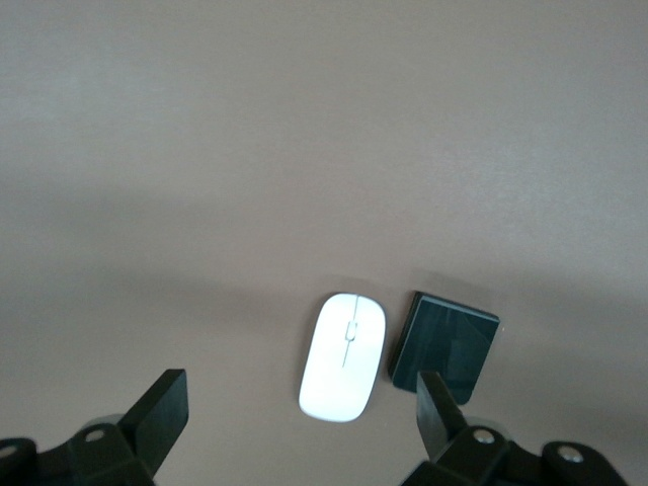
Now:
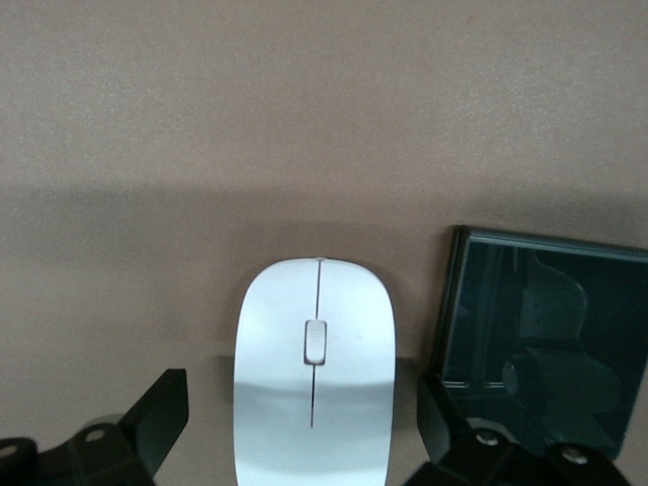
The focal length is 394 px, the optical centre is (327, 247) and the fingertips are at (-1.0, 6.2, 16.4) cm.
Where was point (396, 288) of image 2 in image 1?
[386, 313]
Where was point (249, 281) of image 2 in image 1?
[321, 299]
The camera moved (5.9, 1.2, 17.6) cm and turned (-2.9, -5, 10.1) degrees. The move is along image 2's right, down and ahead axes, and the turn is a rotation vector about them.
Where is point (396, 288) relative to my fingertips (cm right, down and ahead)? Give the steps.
In image 1: (386, 313)
Lens distortion: small
With the camera's turn undone = (386, 313) rotated by (2.9, 5, -10.1) degrees = (430, 279)
Shift in x = 430 - 396 = 34 px
Pixels from centre = 430 - 327 = 103 px
Depth = (focal length * move right - pixels from centre * move ahead) / shift = (394 * 5.9 - 103 * 17.6) / 34 = (2324.6 - 1812.8) / 34 = 511.8 / 34 = 15.1 cm
Right of the camera = (x - centre x) * depth / focal length = (396 - 327) * 15.1 / 394 = 2.6 cm
Down from the camera = (y - centre y) * depth / focal length = (288 - 247) * 15.1 / 394 = 1.6 cm
Offset = (right, down, depth) - fingertips = (2.6, 1.6, 15.1) - (-1.0, 6.2, 16.4) = (3.6, -4.6, -1.3) cm
Would the fingertips close on that exact spot? no
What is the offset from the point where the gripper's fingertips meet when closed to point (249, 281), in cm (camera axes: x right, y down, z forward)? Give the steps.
In image 1: (321, 299)
Lens distortion: small
With the camera's turn undone = (321, 299) rotated by (2.9, 5, -10.1) degrees = (363, 276)
Shift in x = 363 - 249 = 114 px
Pixels from centre = 363 - 327 = 36 px
Depth = (focal length * move right - pixels from centre * move ahead) / shift = (394 * 5.9 - 36 * 17.6) / 114 = (2324.6 - 633.6) / 114 = 1691 / 114 = 14.8 cm
Right of the camera = (x - centre x) * depth / focal length = (249 - 327) * 14.8 / 394 = -2.9 cm
Down from the camera = (y - centre y) * depth / focal length = (281 - 247) * 14.8 / 394 = 1.3 cm
Offset = (right, down, depth) - fingertips = (-2.9, 1.3, 14.8) - (-1.0, 6.2, 16.4) = (-1.9, -4.9, -1.6) cm
Would the fingertips close on that exact spot? no
